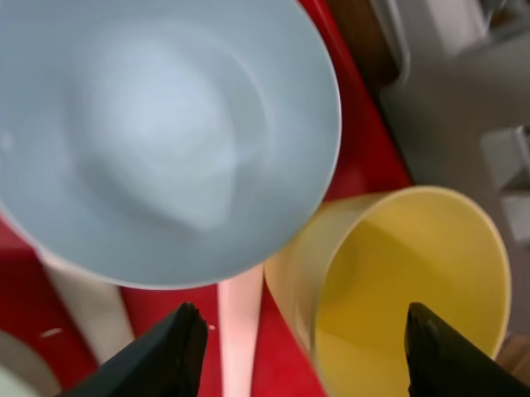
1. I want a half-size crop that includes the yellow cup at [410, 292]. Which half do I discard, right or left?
Left.
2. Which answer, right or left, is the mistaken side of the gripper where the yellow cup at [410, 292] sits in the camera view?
Left.
